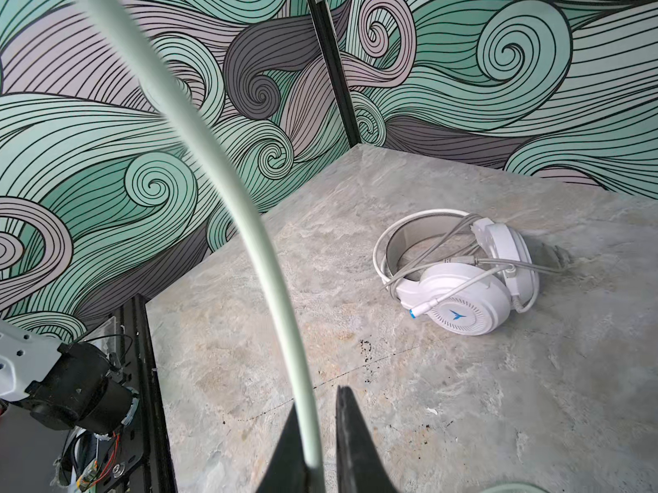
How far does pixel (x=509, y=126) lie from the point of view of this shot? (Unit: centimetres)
52.0 cm
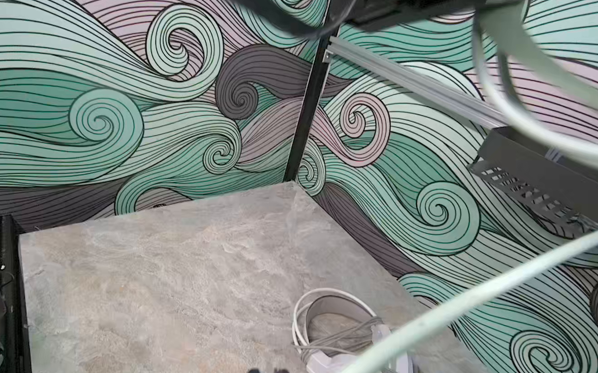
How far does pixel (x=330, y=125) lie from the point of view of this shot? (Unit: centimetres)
89.8 cm
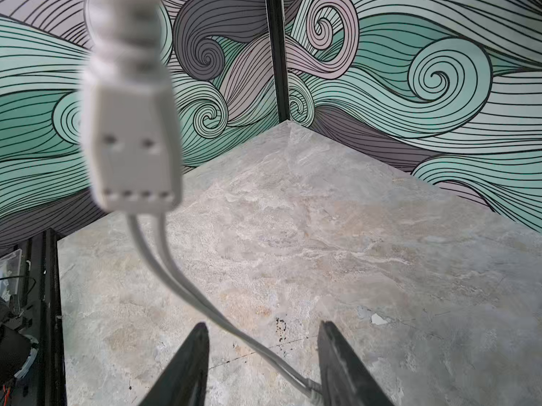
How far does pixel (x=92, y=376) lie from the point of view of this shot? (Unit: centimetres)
35.4 cm
